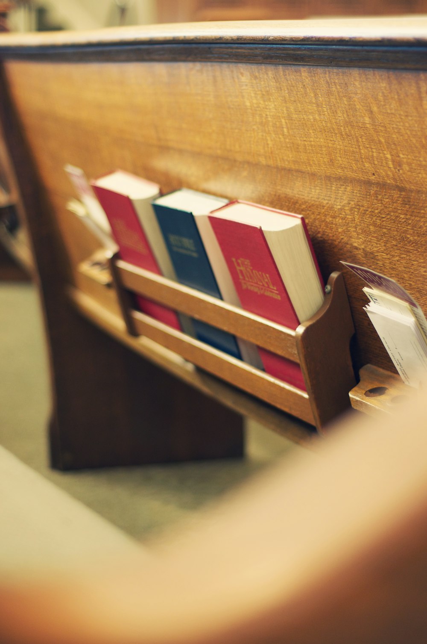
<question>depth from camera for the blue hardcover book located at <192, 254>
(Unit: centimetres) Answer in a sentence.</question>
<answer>The z-distance from the camera to the blue hardcover book located at <192, 254> is 109.3 centimetres.</answer>
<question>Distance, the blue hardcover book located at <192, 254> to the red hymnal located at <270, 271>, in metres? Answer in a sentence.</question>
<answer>The red hymnal located at <270, 271> lies at a distance from the blue hardcover book located at <192, 254> of about 0.162 metres.</answer>
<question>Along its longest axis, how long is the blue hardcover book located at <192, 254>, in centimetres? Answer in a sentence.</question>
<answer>At full length, the blue hardcover book located at <192, 254> measures close to 20.8 centimetres.</answer>
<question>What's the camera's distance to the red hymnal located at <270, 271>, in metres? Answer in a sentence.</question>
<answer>From where the picture was taken, the red hymnal located at <270, 271> is about 0.961 metres away.</answer>
